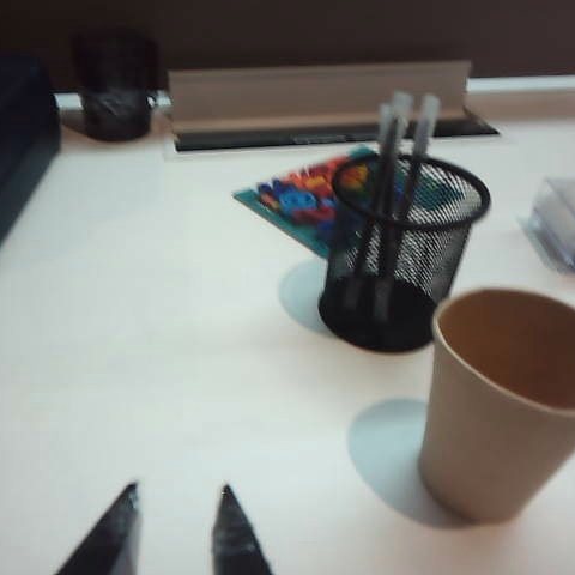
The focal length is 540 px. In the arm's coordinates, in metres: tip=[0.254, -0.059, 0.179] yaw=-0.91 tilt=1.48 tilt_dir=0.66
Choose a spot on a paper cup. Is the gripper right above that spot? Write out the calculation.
Paper cup: at (518, 371)
Going straight down, the gripper lands: below the image
Gap right in the image ≈ 0.146 m
Gap up in the image ≈ 0.142 m
Image right, in the arm's axes = (cos(yaw), sin(yaw)) = (cos(-0.91), sin(-0.91)) = (0.614, -0.790)
Image up, in the arm's axes = (-sin(yaw), cos(yaw)) = (0.790, 0.614)
Move = gap right × image right + gap up × image up = 0.146 × (0.614, -0.790) + 0.142 × (0.790, 0.614) = (0.202, -0.028) m
Goal = tip + move = (0.254, -0.059) + (0.202, -0.028) = (0.456, -0.087) m
Length of the move = √(0.202² + (-0.028)²) = 0.204 m
Lined up (within 0.02 m)? 0.204 ≥ 0.02, so no
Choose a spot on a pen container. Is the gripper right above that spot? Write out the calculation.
Pen container: at (398, 240)
Going straight down, the gripper lands: below the image
Gap right in the image ≈ 0.097 m
Gap up in the image ≈ 0.205 m
Image right, in the arm's axes = (cos(yaw), sin(yaw)) = (cos(-0.91), sin(-0.91)) = (0.614, -0.790)
Image up, in the arm's axes = (-sin(yaw), cos(yaw)) = (0.790, 0.614)
Move = gap right × image right + gap up × image up = 0.097 × (0.614, -0.790) + 0.205 × (0.790, 0.614) = (0.222, 0.049) m
Goal = tip + move = (0.254, -0.059) + (0.222, 0.049) = (0.476, -0.010) m
Length of the move = √(0.222² + 0.049²) = 0.227 m
Lined up (within 0.02 m)? 0.227 ≥ 0.02, so no
